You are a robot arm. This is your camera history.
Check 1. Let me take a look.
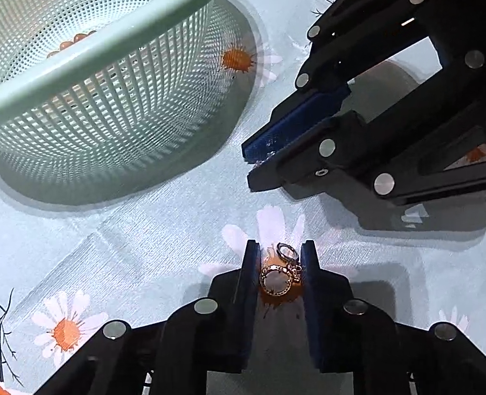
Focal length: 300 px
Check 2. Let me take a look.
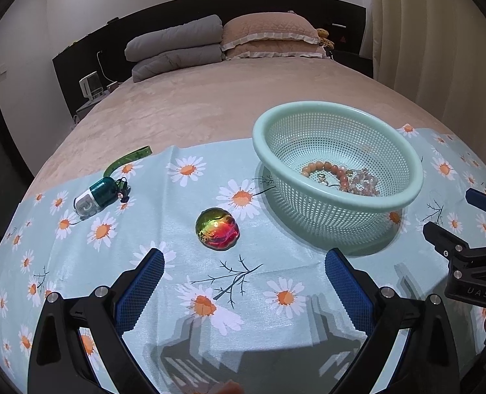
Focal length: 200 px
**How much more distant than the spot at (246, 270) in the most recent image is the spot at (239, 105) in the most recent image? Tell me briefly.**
By about 25.1 cm.

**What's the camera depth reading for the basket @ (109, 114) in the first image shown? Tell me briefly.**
Roughly 11.7 cm from the viewpoint.

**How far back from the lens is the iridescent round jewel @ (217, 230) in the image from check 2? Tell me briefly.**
Maybe 19.7 cm.

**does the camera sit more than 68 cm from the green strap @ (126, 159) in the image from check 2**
no

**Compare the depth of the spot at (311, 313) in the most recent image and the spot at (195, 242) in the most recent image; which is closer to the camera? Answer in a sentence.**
The spot at (311, 313) in the most recent image is in front.

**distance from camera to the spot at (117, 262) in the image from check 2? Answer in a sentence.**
I'd estimate 19.2 cm.

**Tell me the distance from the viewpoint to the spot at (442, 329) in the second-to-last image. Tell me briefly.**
Somewhere near 6.0 cm.

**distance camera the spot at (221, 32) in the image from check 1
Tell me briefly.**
Around 18.0 cm.

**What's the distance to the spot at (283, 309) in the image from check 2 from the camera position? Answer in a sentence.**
The spot at (283, 309) in the image from check 2 sits about 15.4 cm away.

